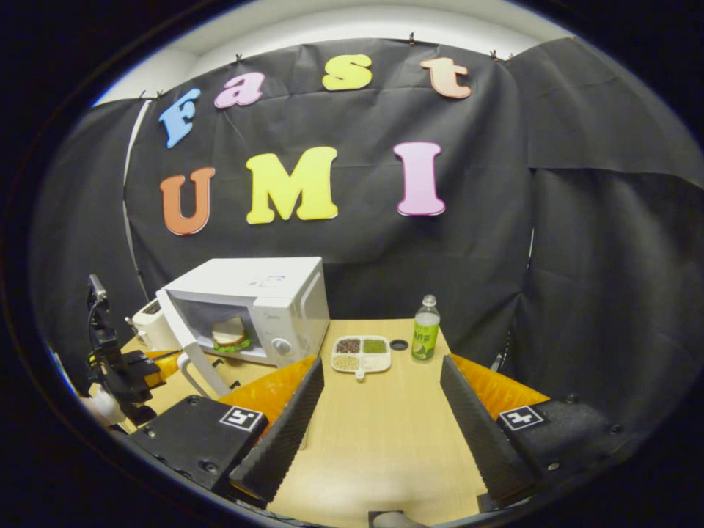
Judge whether the surface at column 535, row 131 lies more than 0.3 metres away from the camera. -> yes
Judge whether the surface at column 471, row 344 lies more than 0.6 metres away from the camera. -> yes
Judge whether the surface at column 470, row 412 lies more than 0.2 metres away from the camera. -> no
